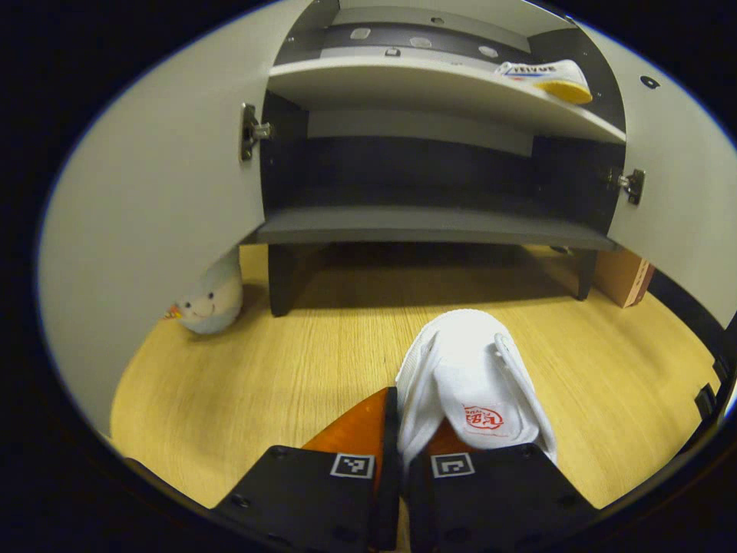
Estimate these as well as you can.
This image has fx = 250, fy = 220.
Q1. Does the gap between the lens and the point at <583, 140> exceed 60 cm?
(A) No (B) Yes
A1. (A)

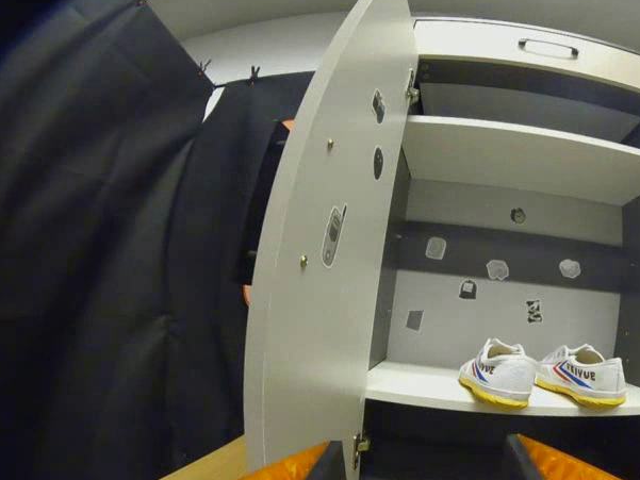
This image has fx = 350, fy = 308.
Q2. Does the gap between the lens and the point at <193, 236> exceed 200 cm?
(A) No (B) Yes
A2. (A)

